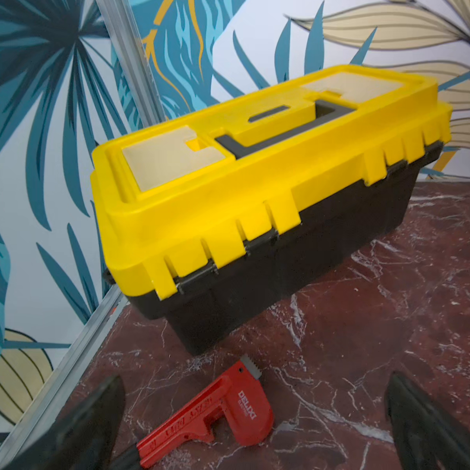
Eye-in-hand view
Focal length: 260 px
depth to the yellow toolbox near (241, 194) (metres): 0.196
true width of the yellow toolbox near (241, 194) (metres): 0.221
